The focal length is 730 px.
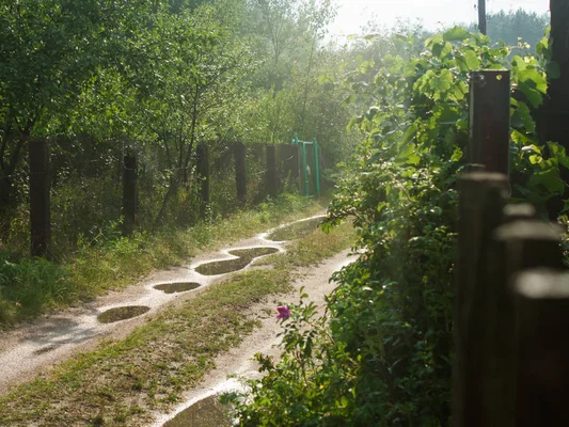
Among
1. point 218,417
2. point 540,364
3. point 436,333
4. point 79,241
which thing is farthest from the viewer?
point 79,241

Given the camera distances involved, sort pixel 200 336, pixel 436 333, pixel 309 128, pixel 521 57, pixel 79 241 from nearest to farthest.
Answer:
pixel 436 333 < pixel 521 57 < pixel 200 336 < pixel 79 241 < pixel 309 128

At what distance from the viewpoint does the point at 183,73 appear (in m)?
13.6

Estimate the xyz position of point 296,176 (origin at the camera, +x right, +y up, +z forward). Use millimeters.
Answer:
(367, 1148, 22716)

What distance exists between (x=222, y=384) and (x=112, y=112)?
7.04 meters

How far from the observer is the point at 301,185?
22.8 meters

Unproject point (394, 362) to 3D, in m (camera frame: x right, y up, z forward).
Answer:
(0.55, -0.74, 3.62)

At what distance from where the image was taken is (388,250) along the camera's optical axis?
396 cm

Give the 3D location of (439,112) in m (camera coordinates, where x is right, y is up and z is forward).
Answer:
(0.83, 0.54, 3.90)

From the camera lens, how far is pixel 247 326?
744 cm

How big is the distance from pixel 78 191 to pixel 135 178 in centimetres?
104

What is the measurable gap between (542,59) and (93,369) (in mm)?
4094

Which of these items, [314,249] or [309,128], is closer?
[314,249]

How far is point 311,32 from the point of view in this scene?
101 ft

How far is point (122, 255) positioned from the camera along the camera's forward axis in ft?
35.3

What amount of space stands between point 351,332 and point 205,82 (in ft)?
36.7

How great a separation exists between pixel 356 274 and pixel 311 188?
758 inches

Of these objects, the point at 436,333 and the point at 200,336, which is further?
the point at 200,336

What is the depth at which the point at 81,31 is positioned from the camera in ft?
34.8

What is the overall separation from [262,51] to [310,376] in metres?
38.1

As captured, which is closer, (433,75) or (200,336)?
(433,75)

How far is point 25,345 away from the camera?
22.7 ft

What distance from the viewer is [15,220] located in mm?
10878
